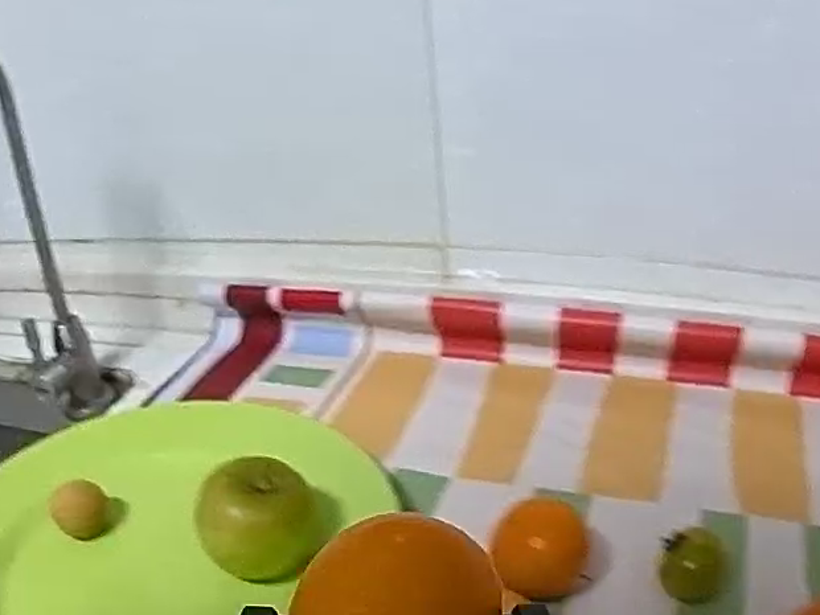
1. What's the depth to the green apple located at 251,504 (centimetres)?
30.8 centimetres.
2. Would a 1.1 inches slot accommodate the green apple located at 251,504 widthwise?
Nope.
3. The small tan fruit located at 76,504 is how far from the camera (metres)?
0.348 metres.
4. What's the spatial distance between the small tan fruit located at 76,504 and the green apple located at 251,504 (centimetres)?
9.8 centimetres.
